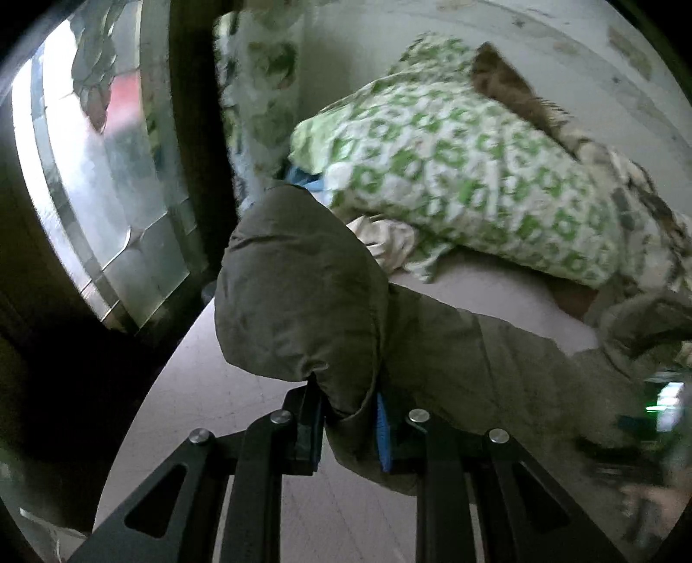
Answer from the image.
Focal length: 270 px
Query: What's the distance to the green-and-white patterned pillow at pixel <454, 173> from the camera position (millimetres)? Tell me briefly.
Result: About 299 mm from the camera.
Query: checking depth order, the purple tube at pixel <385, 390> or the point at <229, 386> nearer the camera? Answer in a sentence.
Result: I don't see a purple tube.
